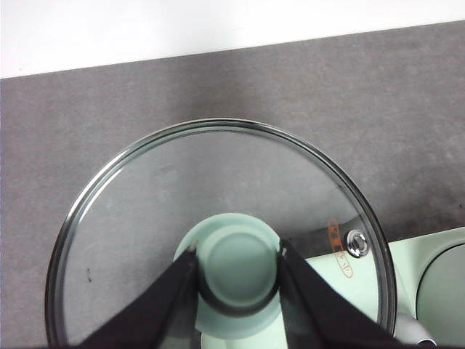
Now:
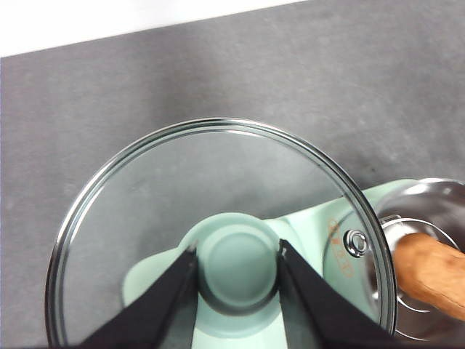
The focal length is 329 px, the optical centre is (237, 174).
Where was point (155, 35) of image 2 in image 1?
[246, 54]
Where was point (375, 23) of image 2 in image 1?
[463, 57]
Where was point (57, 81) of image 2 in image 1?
[154, 91]
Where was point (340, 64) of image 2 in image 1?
[428, 94]
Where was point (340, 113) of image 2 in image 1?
[427, 144]
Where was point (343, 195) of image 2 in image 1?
moved
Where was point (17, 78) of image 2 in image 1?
[118, 85]
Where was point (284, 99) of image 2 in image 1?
[370, 125]
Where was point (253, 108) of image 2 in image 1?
[338, 132]
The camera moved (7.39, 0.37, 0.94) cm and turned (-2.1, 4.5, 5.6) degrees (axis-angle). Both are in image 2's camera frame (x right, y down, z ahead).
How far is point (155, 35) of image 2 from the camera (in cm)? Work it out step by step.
Same point in image 1: (246, 54)
Lens distortion: small
Without the rotation = (246, 54) rotated by (2.1, -4.5, -5.6) degrees = (208, 41)
Disparity in x = 208 - 155 = 53 px
Pixels from centre = 208 - 237 = -29 px
Depth = (focal length * move right - pixels from centre * move ahead) / disparity = (329 * 7.39 - (-29) * 0.94) / 53 = (2431.31 - (-27.26)) / 53 = 2458.57 / 53 = 46.4 cm
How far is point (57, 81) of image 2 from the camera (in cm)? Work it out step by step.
Same point in image 1: (154, 91)
Lens distortion: small
Without the rotation = (154, 91) rotated by (2.1, -4.5, -5.6) degrees = (116, 86)
Disparity in x = 116 - 57 = 59 px
Pixels from centre = 116 - 237 = -121 px
Depth = (focal length * move right - pixels from centre * move ahead) / disparity = (329 * 7.39 - (-121) * 0.94) / 59 = (2431.31 - (-113.74)) / 59 = 2545.05 / 59 = 43.1 cm
